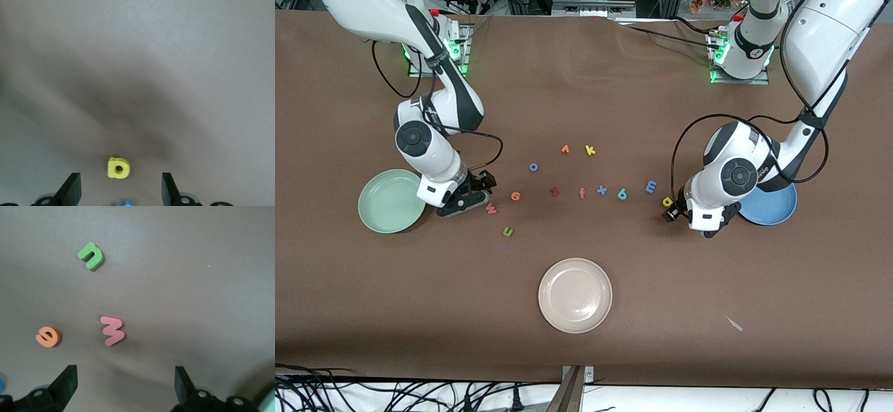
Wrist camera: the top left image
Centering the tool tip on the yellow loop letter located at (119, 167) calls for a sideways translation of 0.6 centimeters to the left.
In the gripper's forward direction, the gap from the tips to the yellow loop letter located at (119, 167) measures 5.6 centimeters.
